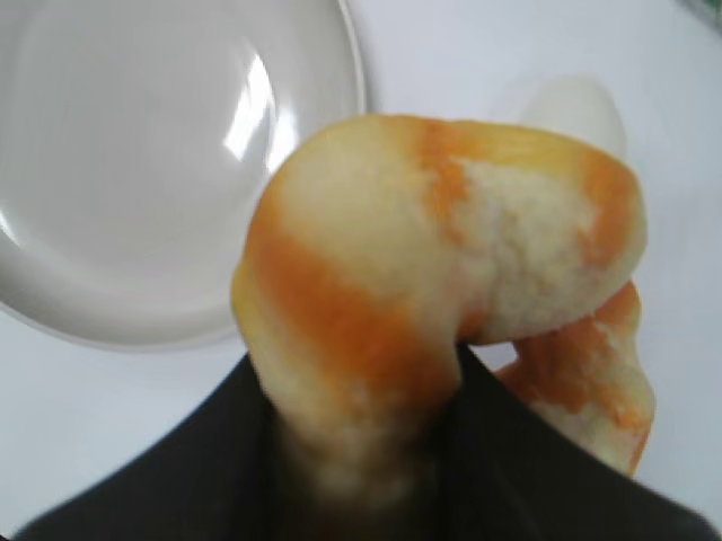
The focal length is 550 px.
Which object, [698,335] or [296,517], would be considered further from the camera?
[698,335]

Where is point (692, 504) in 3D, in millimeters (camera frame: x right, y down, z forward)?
(161, 125, 273)

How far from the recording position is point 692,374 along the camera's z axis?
266 millimetres

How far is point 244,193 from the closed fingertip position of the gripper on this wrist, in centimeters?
15.8

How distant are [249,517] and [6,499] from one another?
0.303 m

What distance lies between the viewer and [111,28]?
0.262m

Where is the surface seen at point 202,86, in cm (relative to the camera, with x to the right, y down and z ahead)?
(-7.6, -7.7, 26.1)

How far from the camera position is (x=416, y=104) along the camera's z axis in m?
0.255

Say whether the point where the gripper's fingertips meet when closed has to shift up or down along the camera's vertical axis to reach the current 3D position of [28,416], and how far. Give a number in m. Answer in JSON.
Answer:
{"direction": "down", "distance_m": 0.061}

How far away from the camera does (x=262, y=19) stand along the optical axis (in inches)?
10.03

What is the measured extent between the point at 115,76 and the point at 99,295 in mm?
105

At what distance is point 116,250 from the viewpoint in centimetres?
27.1

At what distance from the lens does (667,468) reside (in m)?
0.272

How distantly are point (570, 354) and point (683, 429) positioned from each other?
0.673ft

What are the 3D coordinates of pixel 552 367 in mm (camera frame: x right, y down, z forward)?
(38, 24, 113)

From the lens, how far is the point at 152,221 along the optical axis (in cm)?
26.9

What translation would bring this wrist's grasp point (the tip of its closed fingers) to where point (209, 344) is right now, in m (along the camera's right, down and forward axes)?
(-0.074, 0.021, 0.151)

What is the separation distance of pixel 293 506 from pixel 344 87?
19.1 centimetres

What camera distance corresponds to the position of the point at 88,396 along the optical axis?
0.286 meters

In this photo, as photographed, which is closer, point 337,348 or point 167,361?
point 337,348

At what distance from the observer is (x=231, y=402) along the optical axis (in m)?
0.086

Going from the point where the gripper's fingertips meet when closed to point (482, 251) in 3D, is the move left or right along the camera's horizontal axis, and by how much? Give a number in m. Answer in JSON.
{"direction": "right", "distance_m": 0.019}
